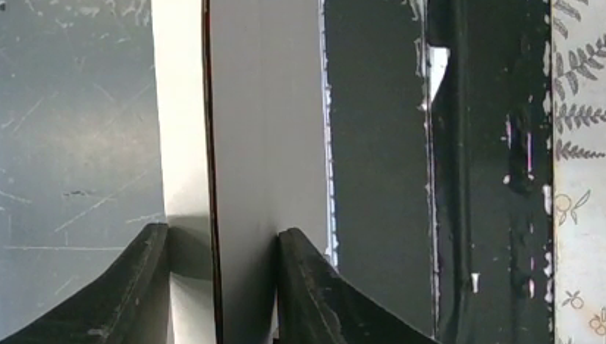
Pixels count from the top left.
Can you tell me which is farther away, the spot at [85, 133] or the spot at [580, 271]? The spot at [85, 133]
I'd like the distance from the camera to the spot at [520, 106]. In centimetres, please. 34.0 centimetres
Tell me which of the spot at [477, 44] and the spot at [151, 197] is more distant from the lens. The spot at [151, 197]
